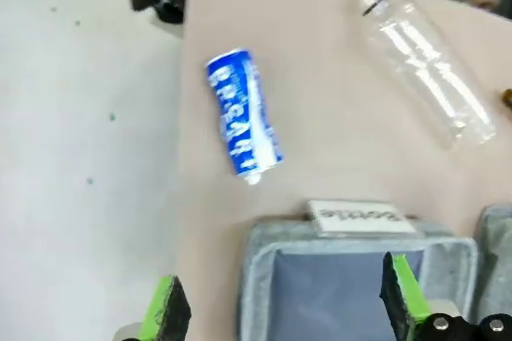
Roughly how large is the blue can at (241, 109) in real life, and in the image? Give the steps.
Actual size ≈ 13.1 cm
Opposite edges: (225, 53), (260, 174)
Size in pixels = √((260 − 225)² + (174 − 53)²) = 126 px
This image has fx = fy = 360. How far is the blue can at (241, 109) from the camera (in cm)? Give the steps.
Distance from the camera = focal length × actual size ÷ size in pixels = 360 × 13.1 ÷ 126 = 37.4 cm
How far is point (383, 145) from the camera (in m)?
0.440
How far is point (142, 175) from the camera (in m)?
1.244
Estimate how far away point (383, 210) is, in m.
0.427
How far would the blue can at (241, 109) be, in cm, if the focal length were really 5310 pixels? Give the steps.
Distance from the camera = focal length × actual size ÷ size in pixels = 5310 × 13.1 ÷ 126 = 552.1 cm
